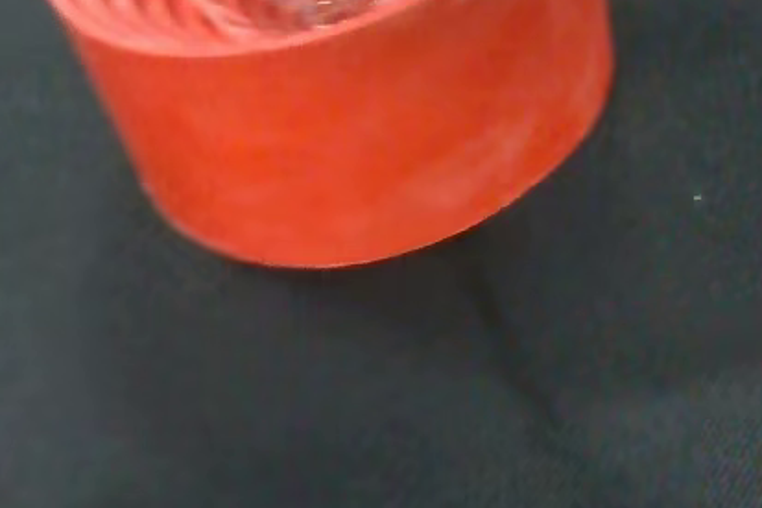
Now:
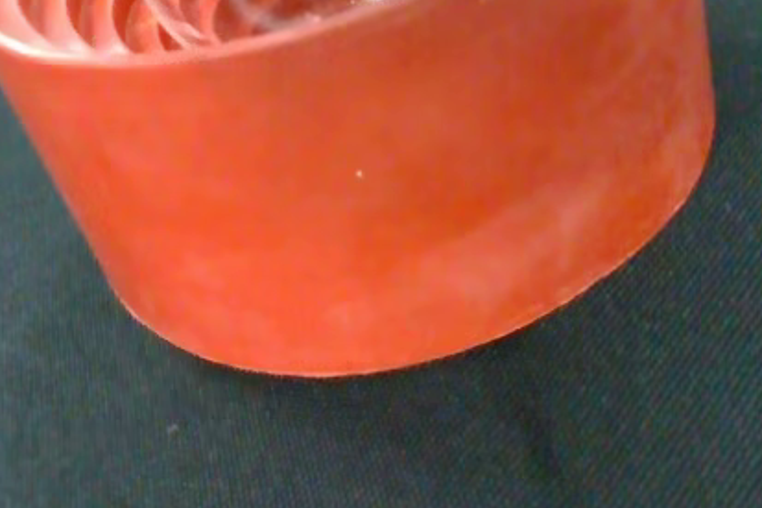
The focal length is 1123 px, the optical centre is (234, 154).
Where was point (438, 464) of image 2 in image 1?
[418, 325]
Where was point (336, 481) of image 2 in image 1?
[346, 341]
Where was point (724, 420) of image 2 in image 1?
[614, 284]
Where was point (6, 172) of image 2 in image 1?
[53, 119]
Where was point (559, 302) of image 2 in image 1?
[502, 204]
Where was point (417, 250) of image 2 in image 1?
[402, 176]
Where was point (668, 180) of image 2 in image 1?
[576, 116]
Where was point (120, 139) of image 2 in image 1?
[190, 106]
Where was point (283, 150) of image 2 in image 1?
[310, 112]
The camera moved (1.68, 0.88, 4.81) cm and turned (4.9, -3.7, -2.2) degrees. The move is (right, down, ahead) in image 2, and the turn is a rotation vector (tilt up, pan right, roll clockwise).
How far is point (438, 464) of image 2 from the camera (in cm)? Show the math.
In image 1: (418, 325)
Lens distortion: small
With the camera's turn undone = (418, 325) rotated by (-4.9, 3.7, 2.2) degrees = (488, 436)
Disparity in x = 488 − 438 = 50 px
Pixels from centre = 488 − 234 = 254 px
Depth = (focal length × move right − pixels from centre × move ahead) / disparity = (1123 × 1.68 − 254 × 4.81) / 50 = (1886.64 − 1221.74) / 50 = 664.9 / 50 = 13.3 cm
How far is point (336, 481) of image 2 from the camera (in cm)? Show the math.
In image 1: (346, 341)
Lens distortion: small
With the camera's turn undone = (346, 341) rotated by (-4.9, 3.7, 2.2) degrees = (413, 449)
Disparity in x = 413 − 336 = 77 px
Pixels from centre = 413 − 234 = 179 px
Depth = (focal length × move right − pixels from centre × move ahead) / disparity = (1123 × 1.68 − 179 × 4.81) / 77 = (1886.64 − 860.99) / 77 = 1025.65 / 77 = 13.3 cm
